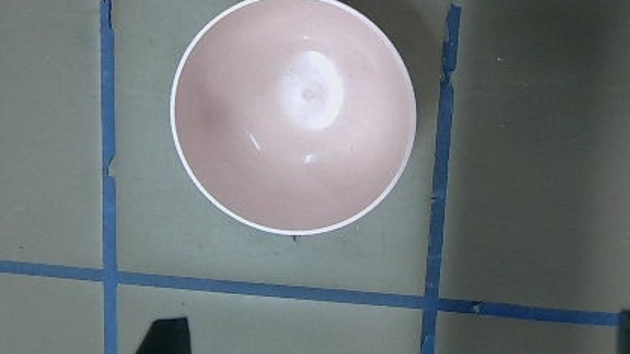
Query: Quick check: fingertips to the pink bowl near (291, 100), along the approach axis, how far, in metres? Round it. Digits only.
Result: 0.32
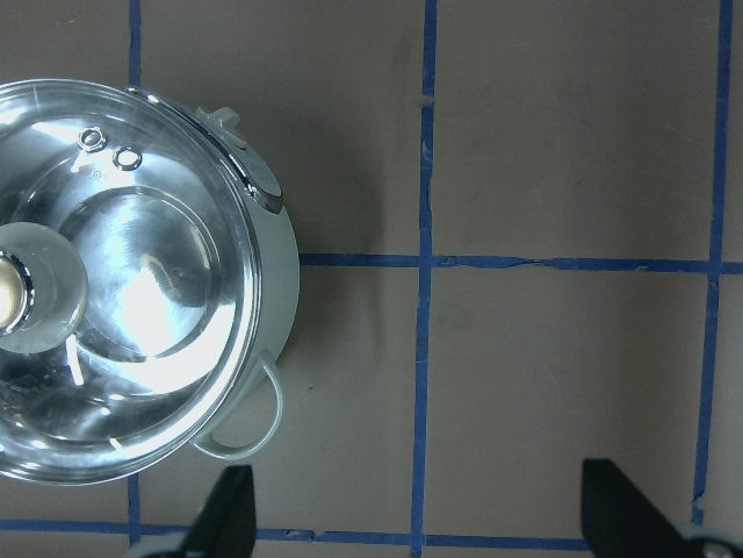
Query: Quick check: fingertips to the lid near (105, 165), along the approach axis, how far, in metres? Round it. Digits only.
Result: 0.21
